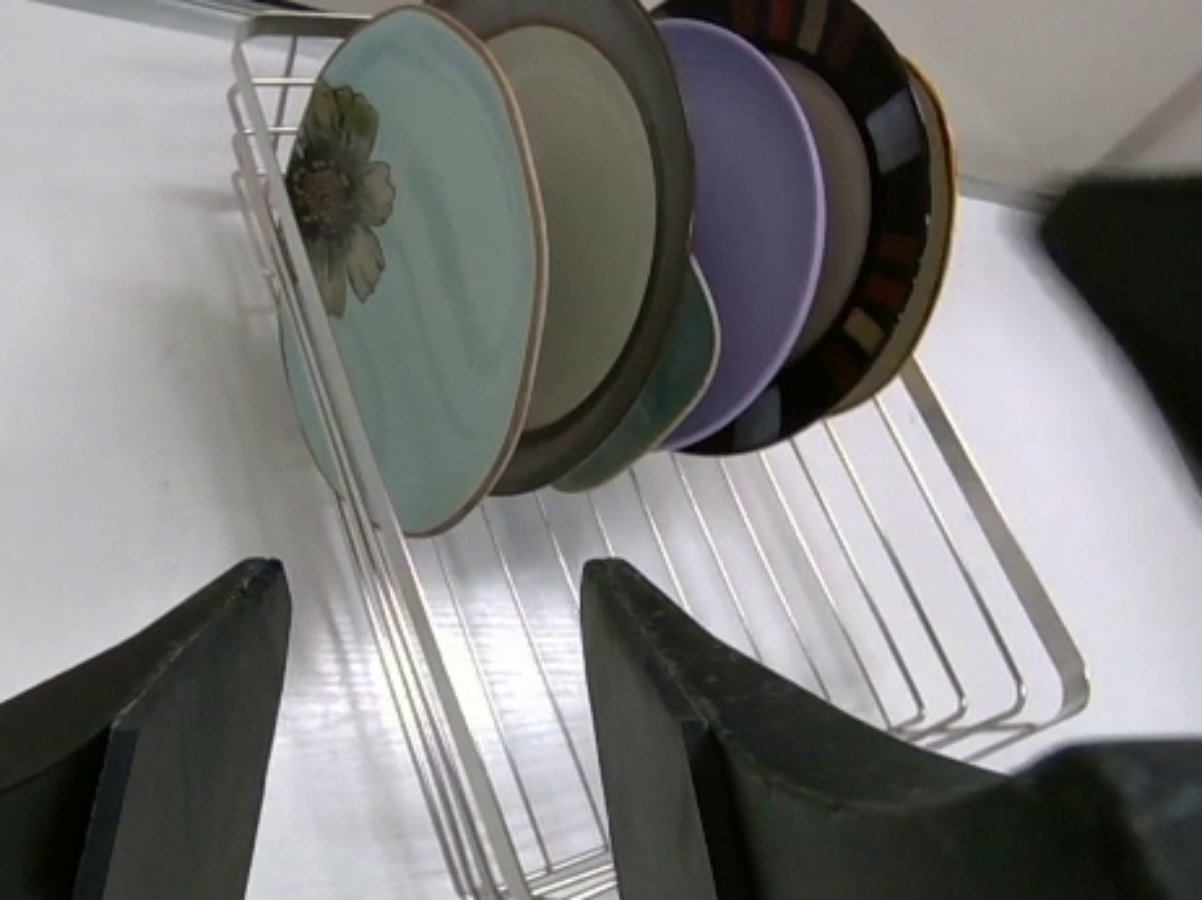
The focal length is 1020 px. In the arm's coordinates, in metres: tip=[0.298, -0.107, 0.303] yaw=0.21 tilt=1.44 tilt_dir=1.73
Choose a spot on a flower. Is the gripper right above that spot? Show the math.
Flower: at (339, 188)
Going straight down, the gripper lands at: (174, 878)
Gap right in the image: about 0.016 m
Gap up in the image: about 0.251 m
Image right, in the arm's axes = (cos(yaw), sin(yaw)) = (cos(0.21), sin(0.21)) = (0.978, 0.208)
Image up, in the arm's axes = (-sin(yaw), cos(yaw)) = (-0.208, 0.978)
Move = gap right * image right + gap up * image up = 0.016 * (0.978, 0.208) + 0.251 * (-0.208, 0.978) = (-0.037, 0.249) m
New position = tip + move = (0.298, -0.107) + (-0.037, 0.249) = (0.261, 0.142) m
Distance to move = sqrt((-0.037)^2 + 0.249^2) = 0.252 m
Lined up (within 0.02 m)? 0.252 >= 0.02, so no
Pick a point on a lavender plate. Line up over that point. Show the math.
Lavender plate: at (761, 209)
Going straight down, the gripper lands at: (174, 878)
Gap right in the image: about 0.179 m
Gap up in the image: about 0.243 m
Image right, in the arm's axes = (cos(yaw), sin(yaw)) = (cos(0.21), sin(0.21)) = (0.978, 0.208)
Image up, in the arm's axes = (-sin(yaw), cos(yaw)) = (-0.208, 0.978)
Move = gap right * image right + gap up * image up = 0.179 * (0.978, 0.208) + 0.243 * (-0.208, 0.978) = (0.125, 0.275) m
New position = tip + move = (0.298, -0.107) + (0.125, 0.275) = (0.423, 0.168) m
Distance to move = sqrt(0.125^2 + 0.275^2) = 0.302 m
Lined up already (within 0.02 m)? 0.302 >= 0.02, so no
